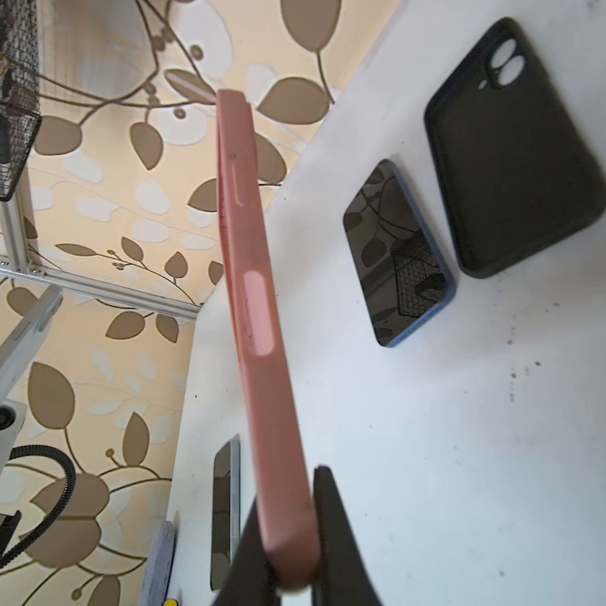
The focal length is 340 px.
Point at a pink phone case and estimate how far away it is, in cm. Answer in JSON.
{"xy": [285, 501], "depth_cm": 7.3}
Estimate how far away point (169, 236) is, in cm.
72.3
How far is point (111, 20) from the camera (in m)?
0.408
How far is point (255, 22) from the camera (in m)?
0.412
